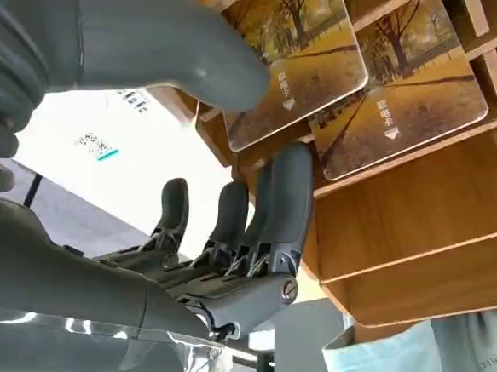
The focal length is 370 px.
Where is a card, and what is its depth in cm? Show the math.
Position in the image: (420, 100)
Endpoints: (310, 118), (463, 52)
Size in the image = sqrt((463 - 310)^2 + (118 - 52)^2) = 167 px
True size: about 5.4 cm
Depth = focal length * true size / size in the image = 370 * 5.4 / 167 = 12.0 cm
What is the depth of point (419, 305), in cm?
18.6
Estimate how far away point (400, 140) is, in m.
0.122
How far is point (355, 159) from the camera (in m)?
0.131
